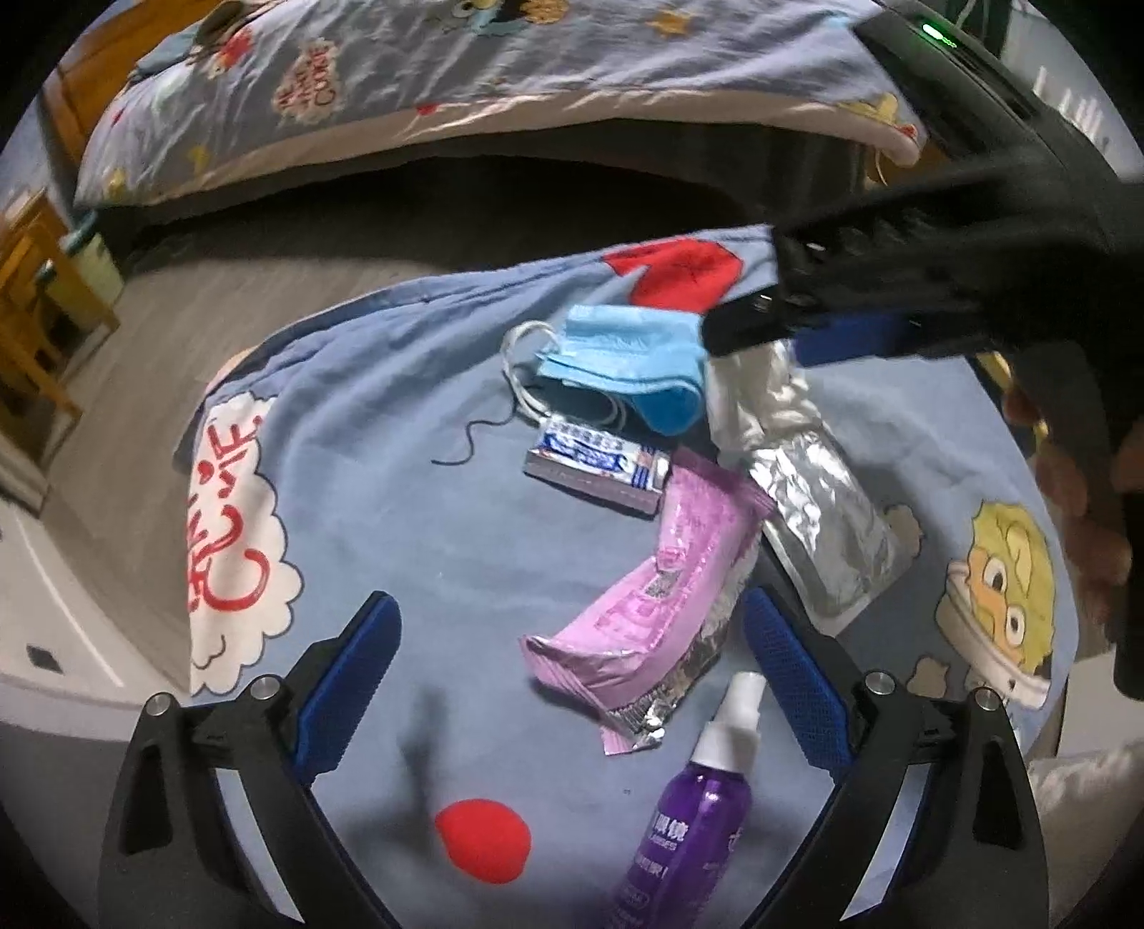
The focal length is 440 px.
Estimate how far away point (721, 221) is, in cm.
65.6
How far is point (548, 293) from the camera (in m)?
0.211
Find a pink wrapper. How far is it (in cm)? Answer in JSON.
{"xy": [666, 587], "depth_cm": 15.2}
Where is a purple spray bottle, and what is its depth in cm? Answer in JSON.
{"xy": [698, 822], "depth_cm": 10.4}
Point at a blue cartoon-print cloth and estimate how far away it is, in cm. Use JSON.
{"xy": [401, 501], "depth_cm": 17.4}
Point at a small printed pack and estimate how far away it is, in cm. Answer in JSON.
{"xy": [598, 458], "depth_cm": 17.9}
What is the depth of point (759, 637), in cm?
10.2
